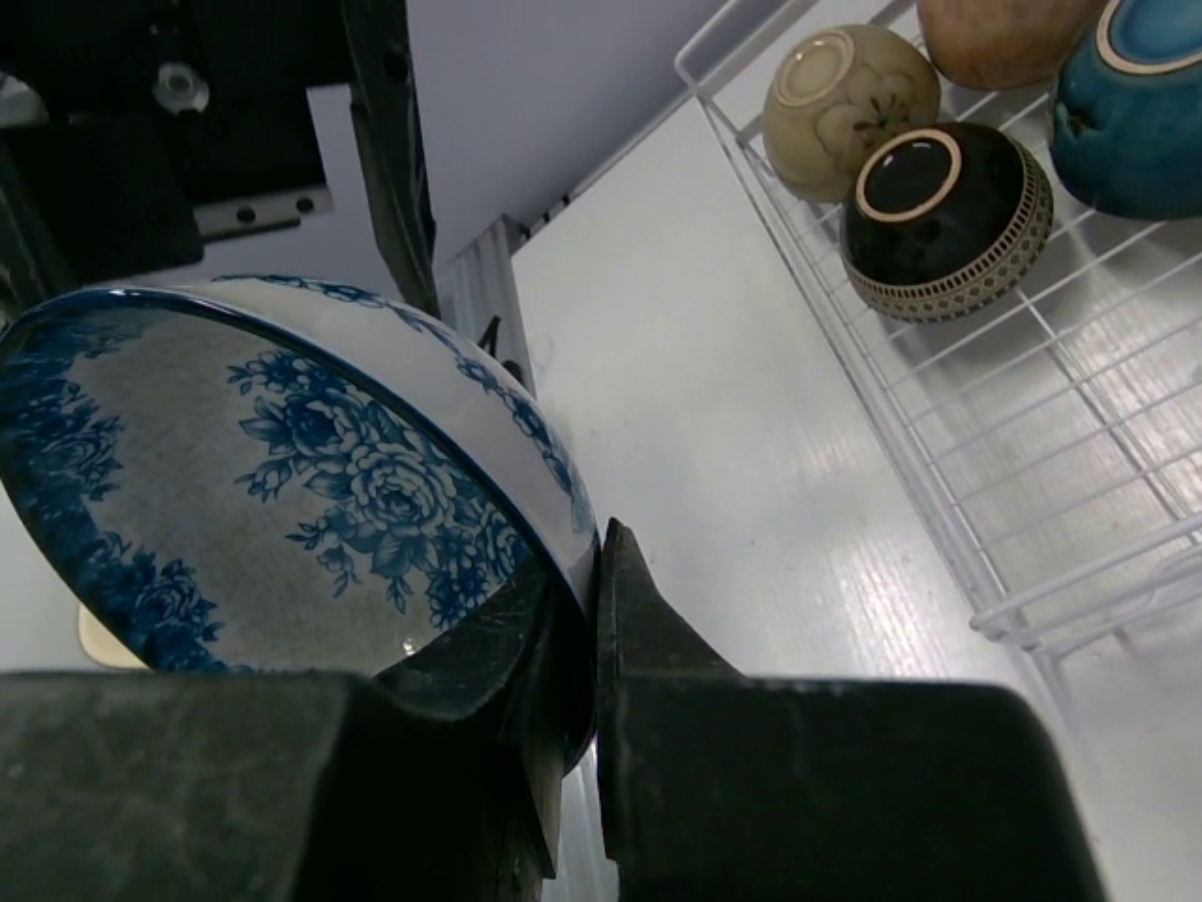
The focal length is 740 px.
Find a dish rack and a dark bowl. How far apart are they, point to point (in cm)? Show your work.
Dish rack: at (1037, 418), depth ≈ 40.6 cm
Dark bowl: at (949, 207), depth ≈ 36.4 cm
Gap across the image ≈ 12.3 cm
Depth gap = 40.6 - 36.4 = 4.2 cm
Straight-line distance = √(gap across the image² + depth gap²) = √(12.3² + 4.2²) = 13.0 cm
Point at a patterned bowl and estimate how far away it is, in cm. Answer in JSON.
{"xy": [273, 470], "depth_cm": 16.2}
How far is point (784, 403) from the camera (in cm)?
51.6
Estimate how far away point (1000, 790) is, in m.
0.03
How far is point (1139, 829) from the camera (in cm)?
32.8
